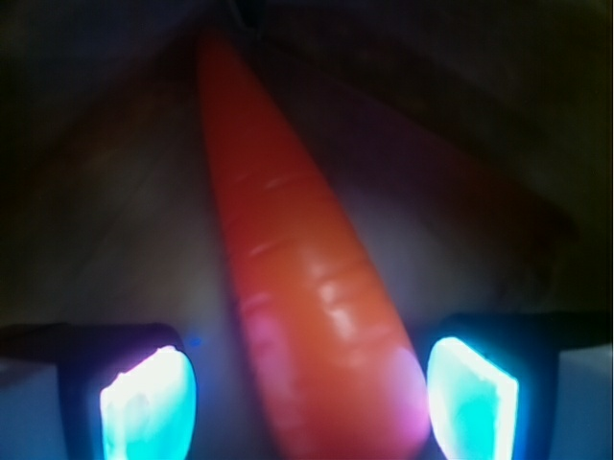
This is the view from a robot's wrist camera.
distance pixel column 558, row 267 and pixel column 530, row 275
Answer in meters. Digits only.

0.012

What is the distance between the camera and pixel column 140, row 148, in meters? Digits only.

0.087

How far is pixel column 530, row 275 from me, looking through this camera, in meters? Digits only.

0.097

